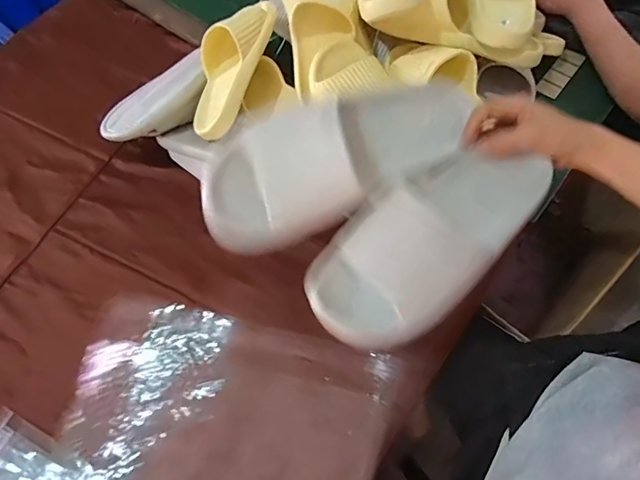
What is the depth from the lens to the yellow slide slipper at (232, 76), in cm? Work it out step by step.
Edge pixels: (261, 1), (203, 139)
Real size parallel to the image plane: about 22.2 cm
Apparent size = sqrt((261 - 203)^2 + (139 - 1)^2) = 150 px
Focal length: about 430 px
Depth = focal length * real size / apparent size = 430 * 22.2 / 150 = 63.6 cm
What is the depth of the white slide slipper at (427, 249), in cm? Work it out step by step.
Edge pixels: (350, 346), (541, 156)
Real size parallel to the image plane: about 25.7 cm
Apparent size = sqrt((541 - 350)^2 + (346 - 156)^2) = 269 px
Depth = focal length * real size / apparent size = 430 * 25.7 / 269 = 41.1 cm
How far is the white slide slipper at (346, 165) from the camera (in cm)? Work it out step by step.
Edge pixels: (204, 220), (475, 99)
Real size parallel to the image plane: about 28.2 cm
Apparent size = sqrt((475 - 204)^2 + (220 - 99)^2) = 297 px
Depth = focal length * real size / apparent size = 430 * 28.2 / 297 = 40.8 cm
